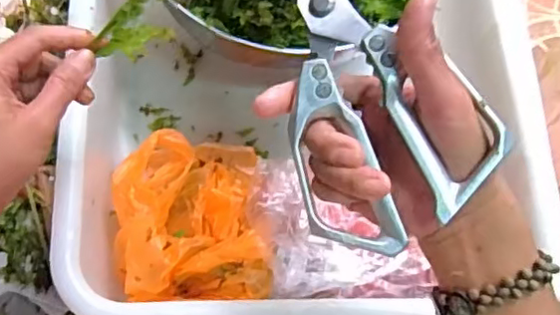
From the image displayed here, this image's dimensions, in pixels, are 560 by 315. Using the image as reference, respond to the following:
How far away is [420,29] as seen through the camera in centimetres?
29.0

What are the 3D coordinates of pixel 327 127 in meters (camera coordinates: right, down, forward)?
(0.022, -0.014, 0.318)

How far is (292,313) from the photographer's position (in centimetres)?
39.3

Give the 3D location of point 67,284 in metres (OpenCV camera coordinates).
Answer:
(-0.146, 0.087, 0.383)

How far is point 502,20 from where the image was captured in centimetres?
52.2

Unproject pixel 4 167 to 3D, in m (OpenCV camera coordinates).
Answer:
(-0.155, 0.006, 0.314)

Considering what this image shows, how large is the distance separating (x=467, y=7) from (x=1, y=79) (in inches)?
15.99

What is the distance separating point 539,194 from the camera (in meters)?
0.464

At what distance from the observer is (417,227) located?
33.0 centimetres

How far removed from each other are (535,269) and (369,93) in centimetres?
12.5

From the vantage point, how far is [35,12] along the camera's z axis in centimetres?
59.9

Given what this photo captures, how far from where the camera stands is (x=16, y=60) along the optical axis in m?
0.333

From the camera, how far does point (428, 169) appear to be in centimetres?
30.4

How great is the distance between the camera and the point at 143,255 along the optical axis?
439mm
